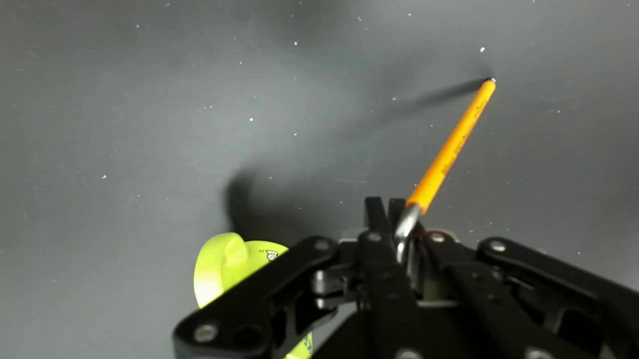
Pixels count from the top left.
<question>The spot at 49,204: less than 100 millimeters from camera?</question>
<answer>No</answer>
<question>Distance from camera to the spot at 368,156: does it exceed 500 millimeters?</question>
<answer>No</answer>
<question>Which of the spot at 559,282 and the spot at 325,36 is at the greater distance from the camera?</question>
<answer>The spot at 325,36</answer>
